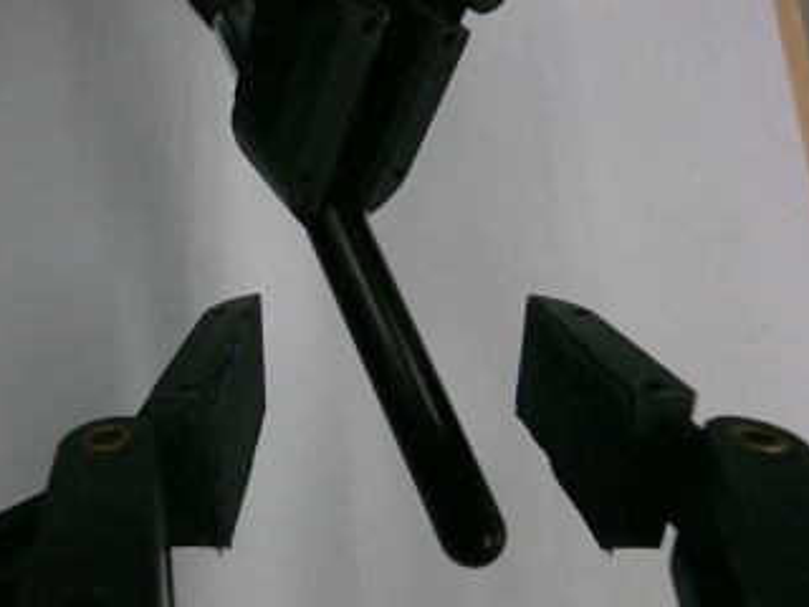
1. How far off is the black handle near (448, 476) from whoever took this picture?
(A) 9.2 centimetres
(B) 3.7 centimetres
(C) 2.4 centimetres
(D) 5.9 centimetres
(A) 9.2 centimetres
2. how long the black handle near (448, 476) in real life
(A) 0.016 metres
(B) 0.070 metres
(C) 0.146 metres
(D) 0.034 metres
(B) 0.070 metres
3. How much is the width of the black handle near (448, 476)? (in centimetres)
1.1 centimetres.
